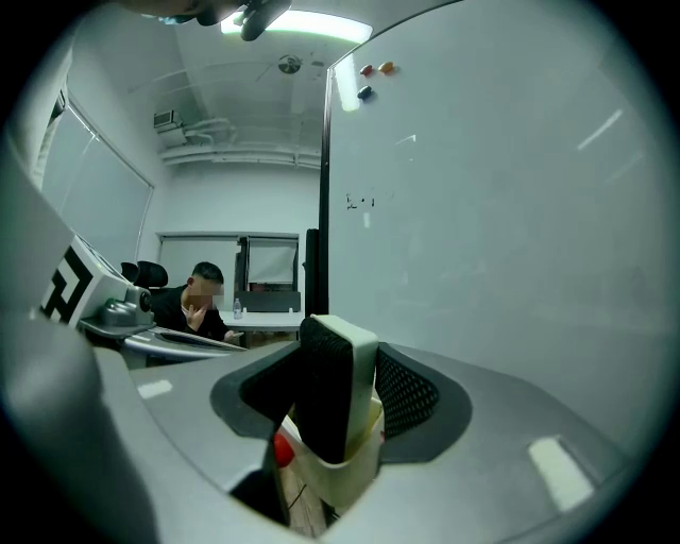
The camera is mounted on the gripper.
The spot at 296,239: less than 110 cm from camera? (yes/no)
No.
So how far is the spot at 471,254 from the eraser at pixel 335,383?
13.0 cm.
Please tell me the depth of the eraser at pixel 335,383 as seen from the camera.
6.9 cm.
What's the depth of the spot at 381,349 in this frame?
7.4 cm.
